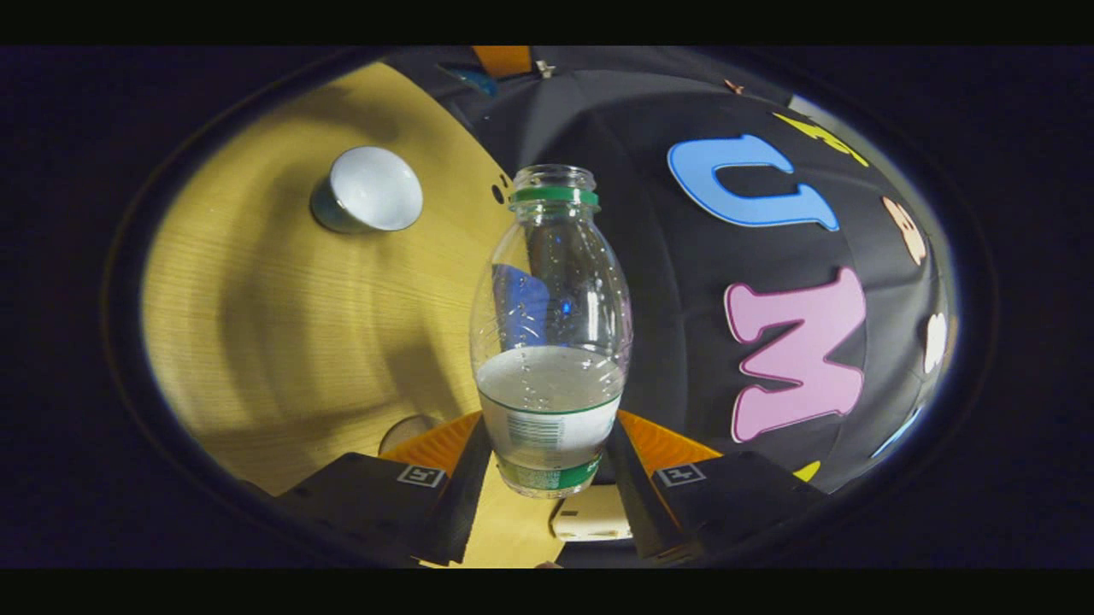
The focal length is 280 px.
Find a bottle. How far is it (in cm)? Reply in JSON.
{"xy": [552, 295], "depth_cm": 9.0}
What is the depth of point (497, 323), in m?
0.095
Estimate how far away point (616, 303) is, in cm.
9.6
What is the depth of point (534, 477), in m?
0.117
